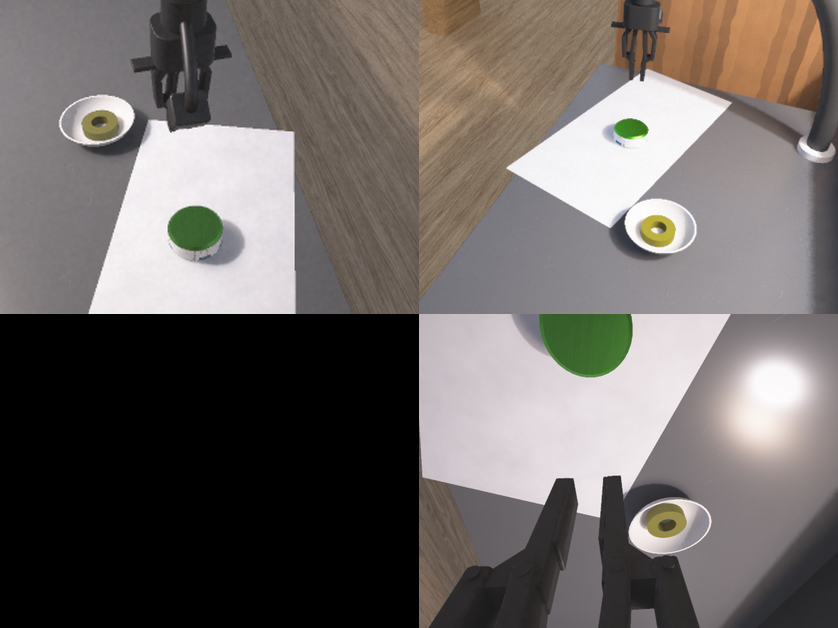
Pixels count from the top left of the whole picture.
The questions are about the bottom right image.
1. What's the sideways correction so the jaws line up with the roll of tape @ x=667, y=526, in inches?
Close to 3.9in right.
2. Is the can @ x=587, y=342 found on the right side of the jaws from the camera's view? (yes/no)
No
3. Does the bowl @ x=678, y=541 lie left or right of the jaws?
Right, that's it.
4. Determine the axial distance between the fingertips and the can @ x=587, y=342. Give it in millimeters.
It's 159mm.
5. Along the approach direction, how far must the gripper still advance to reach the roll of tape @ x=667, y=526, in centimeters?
Approx. 21.1cm.
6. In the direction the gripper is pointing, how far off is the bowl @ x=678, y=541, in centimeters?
21.1cm in the pointing direction.
